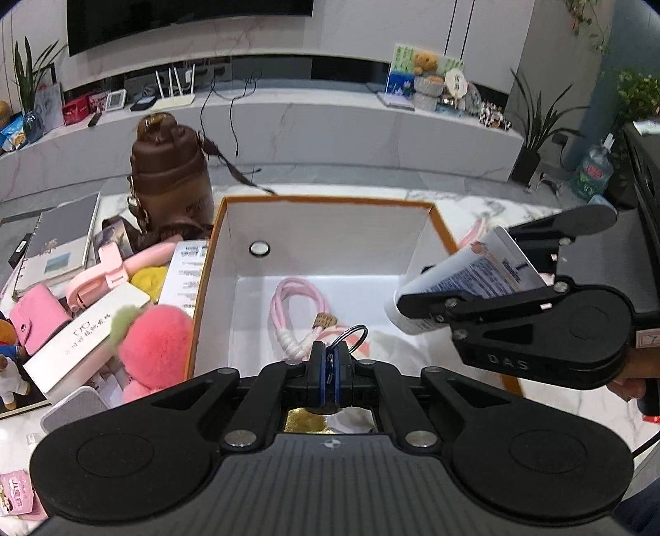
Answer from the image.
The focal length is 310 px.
> So how far away from us is point column 332, row 457 in this picture?
approx. 5 cm
> please estimate depth for point column 310, row 116
approx. 119 cm
> I need to know which is nearer the camera, point column 316, row 280 or point column 559, row 246.
point column 559, row 246
> which one is more distant point column 143, row 372 or point column 535, row 461
point column 143, row 372
> I'd like to know the distance between point column 332, row 457 and point column 310, row 116.
approx. 135 cm
